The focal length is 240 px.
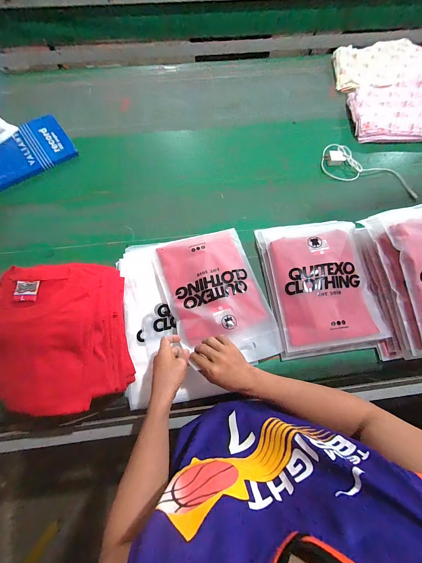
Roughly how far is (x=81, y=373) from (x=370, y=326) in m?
0.630

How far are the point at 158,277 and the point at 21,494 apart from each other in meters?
1.544

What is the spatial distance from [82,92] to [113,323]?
95.3 cm

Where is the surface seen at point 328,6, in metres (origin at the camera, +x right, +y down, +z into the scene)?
(0.667, -1.547, 1.449)

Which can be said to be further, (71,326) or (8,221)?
(8,221)

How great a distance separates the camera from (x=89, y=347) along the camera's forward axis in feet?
1.520

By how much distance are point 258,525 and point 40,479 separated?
5.489 ft

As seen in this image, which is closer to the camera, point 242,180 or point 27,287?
point 27,287

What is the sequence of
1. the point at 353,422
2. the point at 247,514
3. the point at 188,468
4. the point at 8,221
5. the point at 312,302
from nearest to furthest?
the point at 247,514
the point at 188,468
the point at 353,422
the point at 312,302
the point at 8,221

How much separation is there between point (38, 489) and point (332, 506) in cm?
173.7

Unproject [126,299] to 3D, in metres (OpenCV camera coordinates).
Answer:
(-0.216, 0.050, 0.625)

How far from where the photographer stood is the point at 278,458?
301mm

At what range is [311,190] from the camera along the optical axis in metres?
0.766

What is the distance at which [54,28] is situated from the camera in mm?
1410

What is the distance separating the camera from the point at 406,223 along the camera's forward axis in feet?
1.738

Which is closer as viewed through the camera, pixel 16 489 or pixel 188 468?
pixel 188 468

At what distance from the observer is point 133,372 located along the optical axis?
0.533 metres

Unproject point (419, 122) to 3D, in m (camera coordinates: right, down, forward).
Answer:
(0.701, -0.529, 0.821)

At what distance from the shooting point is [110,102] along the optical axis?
2.981 ft

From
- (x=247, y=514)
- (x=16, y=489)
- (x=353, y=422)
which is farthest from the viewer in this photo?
(x=16, y=489)

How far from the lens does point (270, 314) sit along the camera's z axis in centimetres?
59.4

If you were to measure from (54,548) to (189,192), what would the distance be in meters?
1.826

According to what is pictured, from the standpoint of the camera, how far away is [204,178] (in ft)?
2.577
